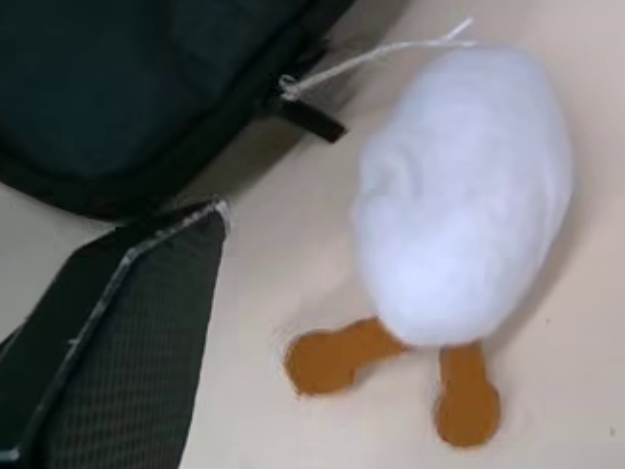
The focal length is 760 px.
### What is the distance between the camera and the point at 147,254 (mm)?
About 80 mm.

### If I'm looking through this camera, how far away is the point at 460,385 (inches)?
About 7.9 in.

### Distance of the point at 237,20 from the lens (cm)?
About 21.3 cm.

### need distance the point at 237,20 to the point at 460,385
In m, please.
About 0.118 m.

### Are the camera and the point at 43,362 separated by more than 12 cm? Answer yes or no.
No.

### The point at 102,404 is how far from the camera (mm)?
About 71 mm.

